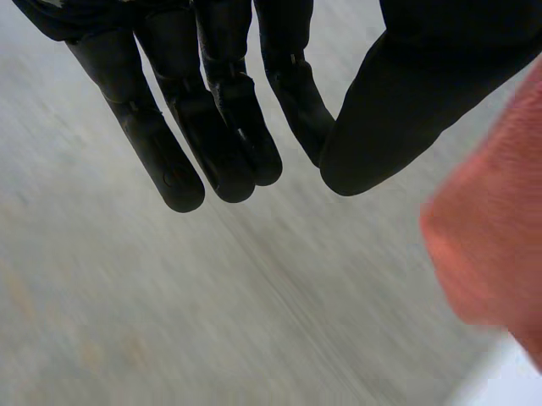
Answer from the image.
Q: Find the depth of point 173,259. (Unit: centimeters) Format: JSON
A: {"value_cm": 58.5}
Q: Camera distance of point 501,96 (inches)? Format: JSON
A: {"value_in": 32.3}
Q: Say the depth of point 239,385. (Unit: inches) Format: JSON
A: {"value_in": 20.7}
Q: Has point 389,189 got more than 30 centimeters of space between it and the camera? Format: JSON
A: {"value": true}
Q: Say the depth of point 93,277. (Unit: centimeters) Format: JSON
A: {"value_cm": 55.8}
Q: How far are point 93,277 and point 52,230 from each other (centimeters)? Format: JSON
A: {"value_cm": 11.7}
